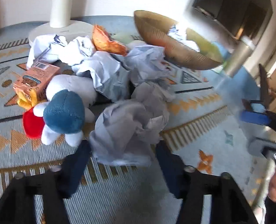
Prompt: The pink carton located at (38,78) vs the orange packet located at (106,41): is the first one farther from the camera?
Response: No

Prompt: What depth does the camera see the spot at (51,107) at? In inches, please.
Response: Approximately 3.5 inches

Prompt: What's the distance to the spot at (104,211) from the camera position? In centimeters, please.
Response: Approximately 9.4 centimeters

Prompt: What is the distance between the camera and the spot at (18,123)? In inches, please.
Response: Approximately 4.1 inches

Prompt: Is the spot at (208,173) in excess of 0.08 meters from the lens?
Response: Yes

